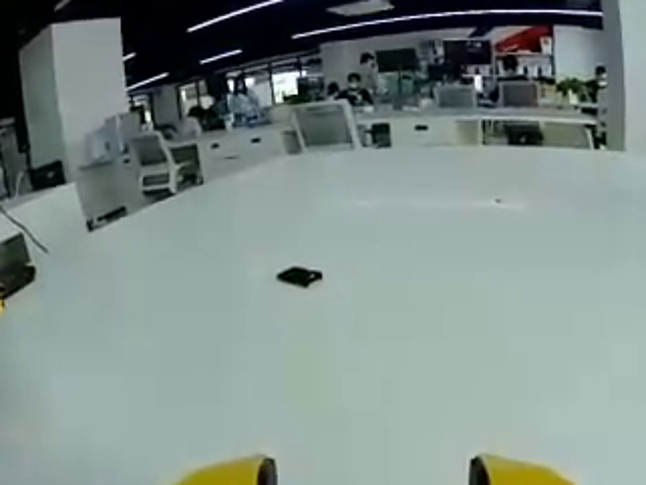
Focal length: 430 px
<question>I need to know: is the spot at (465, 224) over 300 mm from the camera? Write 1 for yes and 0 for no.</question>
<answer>1</answer>
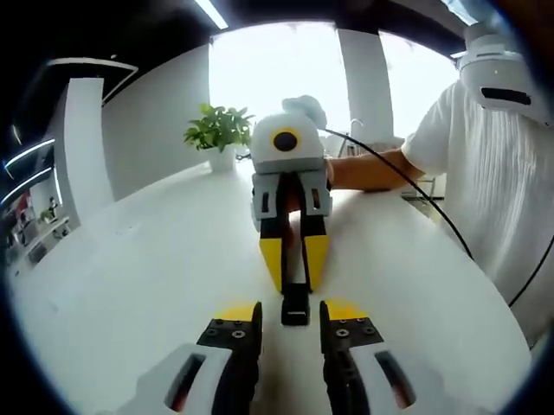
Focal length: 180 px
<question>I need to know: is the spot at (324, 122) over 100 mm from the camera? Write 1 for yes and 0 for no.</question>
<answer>1</answer>
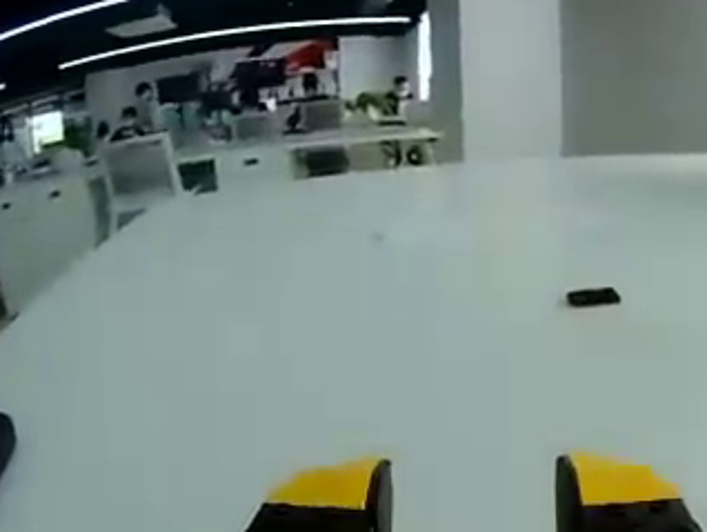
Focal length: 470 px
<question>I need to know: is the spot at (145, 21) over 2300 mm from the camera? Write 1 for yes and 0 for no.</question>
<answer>1</answer>
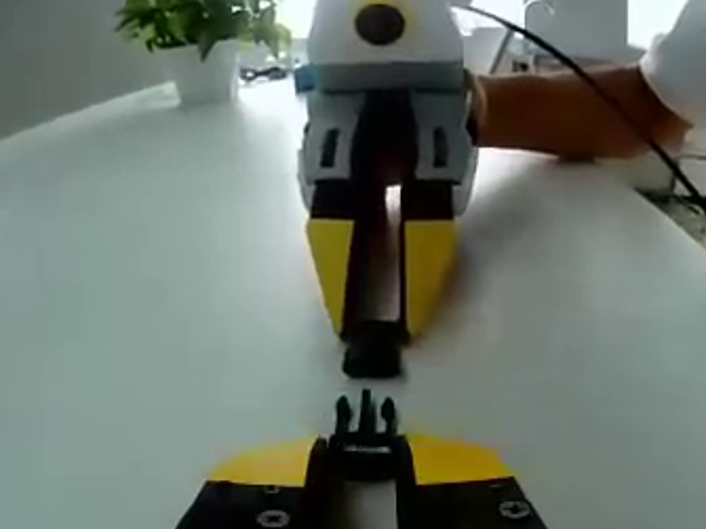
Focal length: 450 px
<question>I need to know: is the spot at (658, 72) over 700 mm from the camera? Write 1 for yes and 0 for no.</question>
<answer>0</answer>
